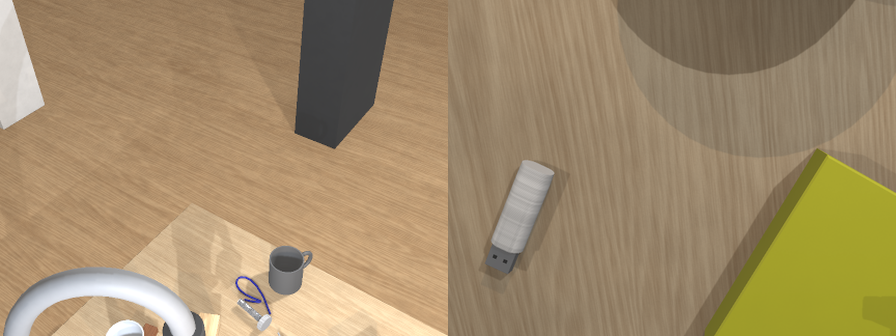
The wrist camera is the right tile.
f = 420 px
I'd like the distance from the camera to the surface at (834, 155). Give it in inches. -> The surface at (834, 155) sits about 7.2 inches away.
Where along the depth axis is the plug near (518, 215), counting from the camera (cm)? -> Its depth is about 19.8 centimeters.
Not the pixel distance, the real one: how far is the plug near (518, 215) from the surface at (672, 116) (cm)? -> About 8.3 centimeters, straight-line.
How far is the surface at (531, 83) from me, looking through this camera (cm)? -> Depth: 19.6 centimeters.
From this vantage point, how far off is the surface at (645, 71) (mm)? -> The depth is 188 millimeters.
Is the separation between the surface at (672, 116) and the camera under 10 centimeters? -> no
